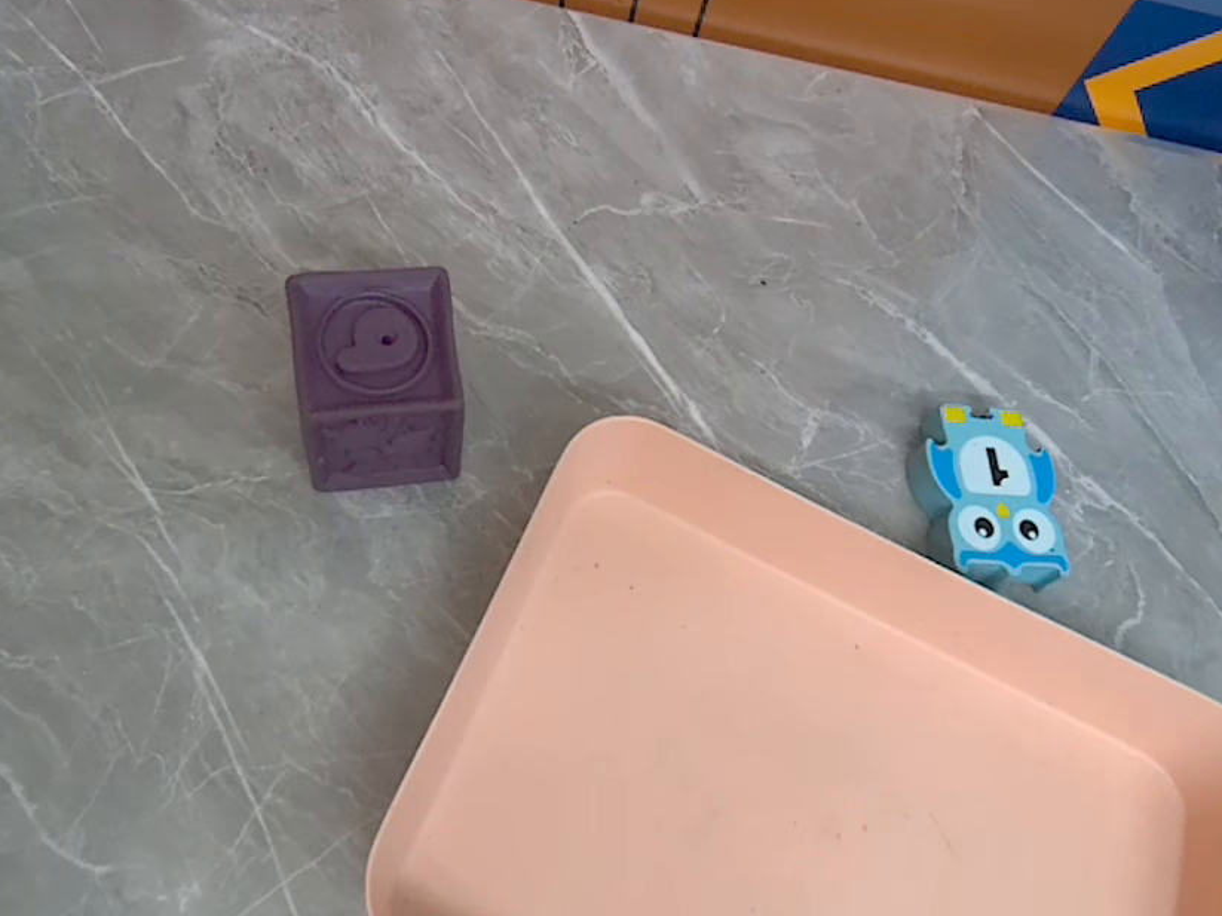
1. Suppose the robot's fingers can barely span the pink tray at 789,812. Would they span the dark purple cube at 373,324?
Yes
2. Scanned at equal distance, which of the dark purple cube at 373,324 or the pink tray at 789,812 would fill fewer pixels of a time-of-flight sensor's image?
The dark purple cube
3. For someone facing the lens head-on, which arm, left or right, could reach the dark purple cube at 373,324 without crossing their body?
Right
